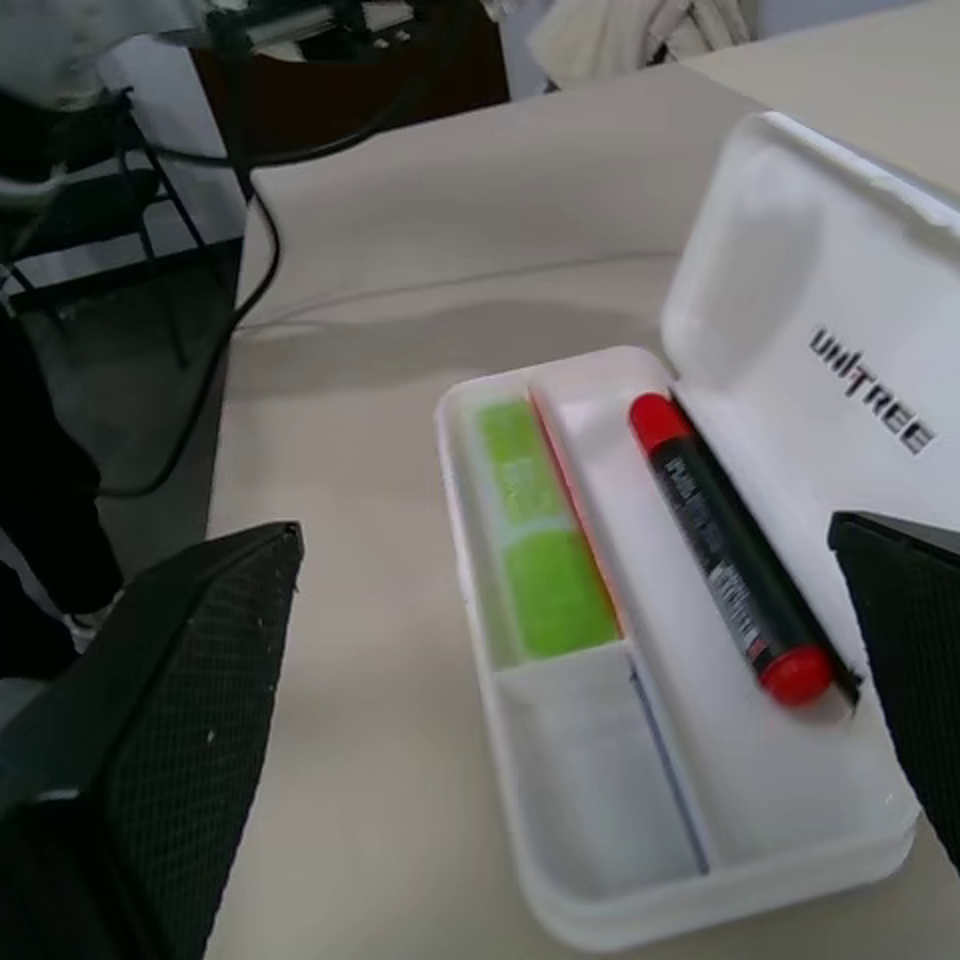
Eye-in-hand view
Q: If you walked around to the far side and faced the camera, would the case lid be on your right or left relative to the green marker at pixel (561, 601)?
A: Left.
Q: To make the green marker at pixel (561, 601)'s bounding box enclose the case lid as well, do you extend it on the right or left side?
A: Right.
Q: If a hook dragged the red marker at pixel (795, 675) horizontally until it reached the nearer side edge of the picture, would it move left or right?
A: Right.
